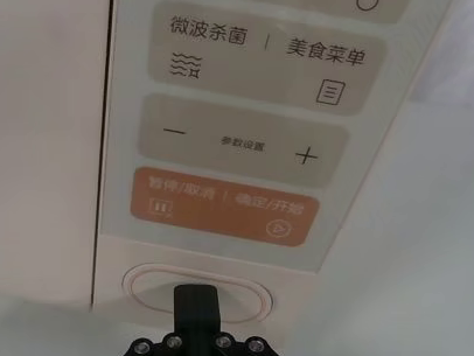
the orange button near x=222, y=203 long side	5.8 centimetres
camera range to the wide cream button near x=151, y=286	17.5 centimetres
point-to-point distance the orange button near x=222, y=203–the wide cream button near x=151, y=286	5.1 centimetres
